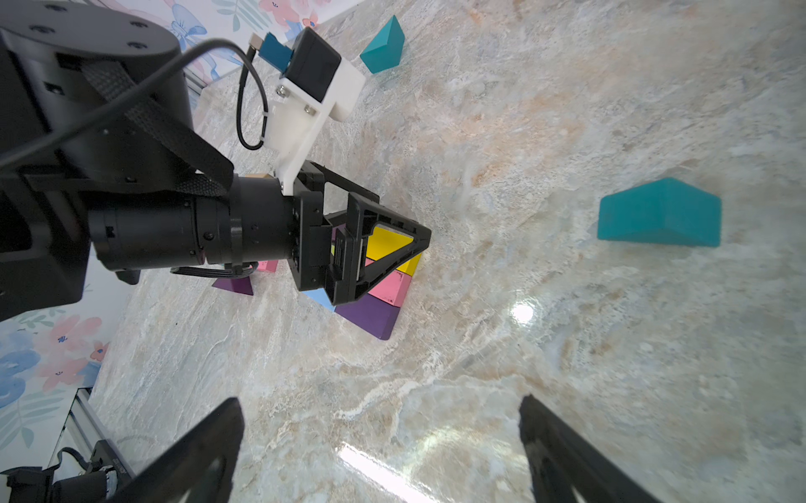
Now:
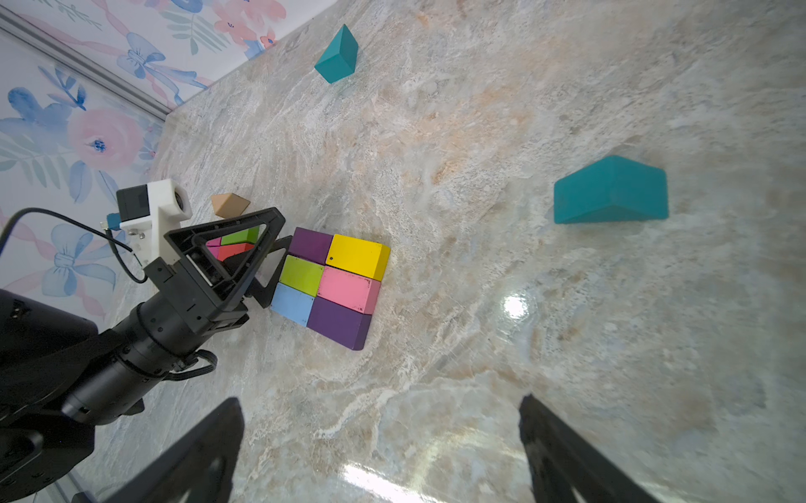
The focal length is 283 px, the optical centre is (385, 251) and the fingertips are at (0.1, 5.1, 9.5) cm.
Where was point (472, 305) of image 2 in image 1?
[504, 309]
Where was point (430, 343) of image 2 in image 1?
[457, 341]
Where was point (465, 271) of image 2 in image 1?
[499, 276]
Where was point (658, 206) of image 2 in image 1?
[710, 233]
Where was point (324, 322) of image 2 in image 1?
[352, 310]
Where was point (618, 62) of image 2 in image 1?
[682, 82]
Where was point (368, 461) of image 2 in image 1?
[387, 446]
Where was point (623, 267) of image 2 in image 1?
[666, 290]
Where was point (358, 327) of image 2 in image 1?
[387, 318]
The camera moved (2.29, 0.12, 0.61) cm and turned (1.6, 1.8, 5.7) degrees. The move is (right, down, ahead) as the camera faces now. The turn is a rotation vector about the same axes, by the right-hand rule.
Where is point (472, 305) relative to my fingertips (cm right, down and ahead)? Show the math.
Match in image 1: (504, 309)
Lens distortion: small
With the camera's turn undone = (504, 309) rotated by (-1.6, -1.8, -5.7) degrees = (500, 305)
Parallax in x = 500 - 472 = 28 px
Pixels from centre = 500 - 385 = 115 px
Depth = (focal length * move right - pixels from centre * move ahead) / parallax = (283 * 2.29 - 115 * 0.61) / 28 = (648.07 - 70.15) / 28 = 577.92 / 28 = 20.6 cm
Right of the camera ≈ 6.4 cm
Down from the camera ≈ 3.7 cm
Offset = (right, down, depth) - fingertips = (6.4, 3.7, 20.6) - (0.1, 5.1, 9.5) = (6.3, -1.4, 11.1) cm
Between the fingers? no
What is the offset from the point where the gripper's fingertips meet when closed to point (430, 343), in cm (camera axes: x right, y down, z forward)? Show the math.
Match in image 1: (457, 341)
Lens distortion: small
With the camera's turn undone = (457, 341) rotated by (-1.6, -1.8, -5.7) degrees = (457, 342)
Parallax in x = 457 - 430 = 27 px
Pixels from centre = 457 - 385 = 72 px
Depth = (focal length * move right - pixels from centre * move ahead) / parallax = (283 * 2.29 - 72 * 0.61) / 27 = (648.07 - 43.92) / 27 = 604.15 / 27 = 22.4 cm
Right of the camera ≈ 3.5 cm
Down from the camera ≈ 6.8 cm
Offset = (right, down, depth) - fingertips = (3.5, 6.8, 22.4) - (0.1, 5.1, 9.5) = (3.4, 1.7, 12.9) cm
Between the fingers? no
